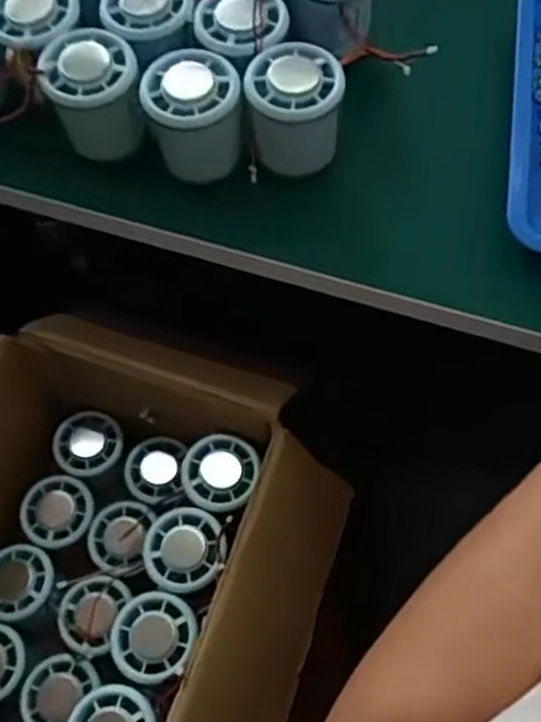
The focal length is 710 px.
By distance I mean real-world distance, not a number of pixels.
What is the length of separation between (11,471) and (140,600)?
18.6 cm

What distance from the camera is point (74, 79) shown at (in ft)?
1.388

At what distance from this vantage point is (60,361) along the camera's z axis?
52.7 cm

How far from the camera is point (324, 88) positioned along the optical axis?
16.32 inches

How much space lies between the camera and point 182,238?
448mm

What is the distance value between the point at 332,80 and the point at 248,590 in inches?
12.19

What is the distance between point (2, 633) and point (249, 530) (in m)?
0.222

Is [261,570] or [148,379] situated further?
[148,379]

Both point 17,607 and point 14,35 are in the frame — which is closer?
point 14,35

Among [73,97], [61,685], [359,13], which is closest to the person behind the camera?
[73,97]

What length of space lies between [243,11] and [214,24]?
0.064ft

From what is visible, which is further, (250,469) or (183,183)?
(250,469)

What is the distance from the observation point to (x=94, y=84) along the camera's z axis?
16.61 inches

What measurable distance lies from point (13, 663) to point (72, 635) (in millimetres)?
46

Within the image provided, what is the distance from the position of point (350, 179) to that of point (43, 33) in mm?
206

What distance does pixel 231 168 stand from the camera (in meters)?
0.456

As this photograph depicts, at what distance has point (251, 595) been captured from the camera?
1.438ft

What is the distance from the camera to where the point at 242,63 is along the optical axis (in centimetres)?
42.9

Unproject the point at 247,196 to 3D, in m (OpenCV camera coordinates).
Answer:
(-0.015, -0.107, 0.466)

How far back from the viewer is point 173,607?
48.1 cm

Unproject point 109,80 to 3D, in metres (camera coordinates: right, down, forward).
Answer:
(-0.094, -0.165, 0.426)

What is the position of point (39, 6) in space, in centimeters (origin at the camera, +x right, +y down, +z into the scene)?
(-14.2, -21.8, 44.8)

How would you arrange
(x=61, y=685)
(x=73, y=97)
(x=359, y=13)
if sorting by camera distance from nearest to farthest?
(x=73, y=97) < (x=359, y=13) < (x=61, y=685)
